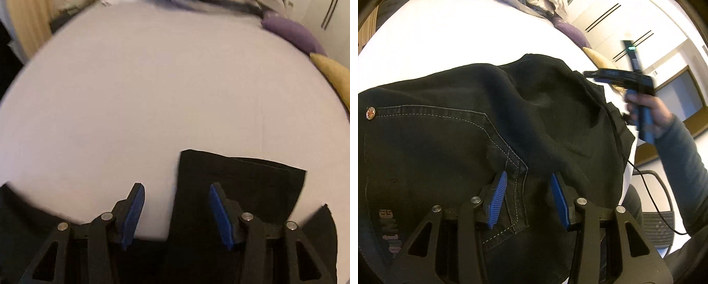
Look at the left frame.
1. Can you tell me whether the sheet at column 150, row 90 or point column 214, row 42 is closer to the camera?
the sheet at column 150, row 90
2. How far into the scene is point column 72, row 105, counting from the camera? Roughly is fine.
roughly 9 in
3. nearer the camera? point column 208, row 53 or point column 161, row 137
point column 161, row 137
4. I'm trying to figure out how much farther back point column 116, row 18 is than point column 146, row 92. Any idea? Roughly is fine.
roughly 7 in
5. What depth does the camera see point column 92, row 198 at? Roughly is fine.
roughly 7 in
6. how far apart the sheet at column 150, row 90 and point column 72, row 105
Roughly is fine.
roughly 6 in
